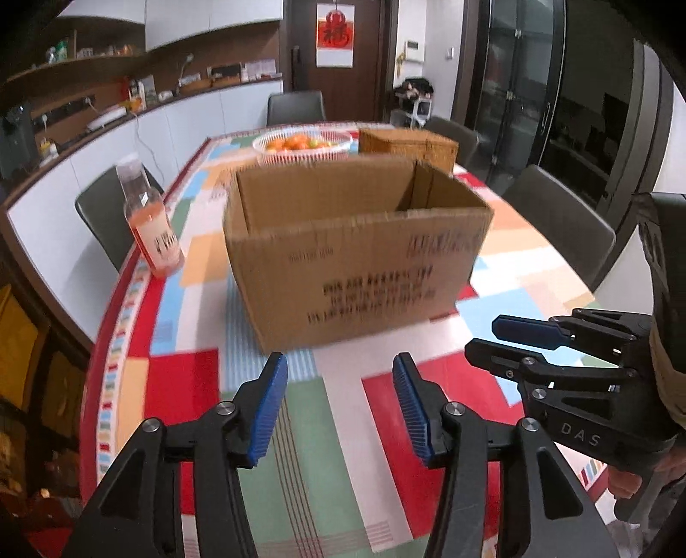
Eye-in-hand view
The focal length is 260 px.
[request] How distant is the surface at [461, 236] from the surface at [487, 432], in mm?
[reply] about 185 mm
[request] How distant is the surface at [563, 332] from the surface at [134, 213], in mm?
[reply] about 461 mm
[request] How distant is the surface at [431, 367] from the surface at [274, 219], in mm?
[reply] about 251 mm
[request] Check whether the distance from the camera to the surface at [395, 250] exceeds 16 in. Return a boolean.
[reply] false
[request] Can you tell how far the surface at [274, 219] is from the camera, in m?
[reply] about 0.307 m
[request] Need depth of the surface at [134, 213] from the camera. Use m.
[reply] about 0.265 m
